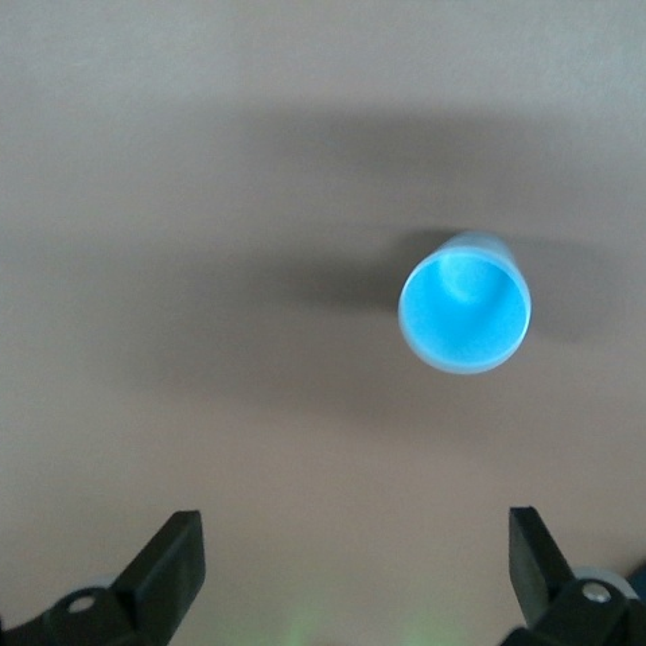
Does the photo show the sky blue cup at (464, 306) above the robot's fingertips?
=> Yes.
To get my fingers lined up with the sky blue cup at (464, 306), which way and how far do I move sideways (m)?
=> 0.067 meters to the right to line up with the sky blue cup at (464, 306).
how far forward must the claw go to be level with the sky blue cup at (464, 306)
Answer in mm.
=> Roughly 232 millimeters.
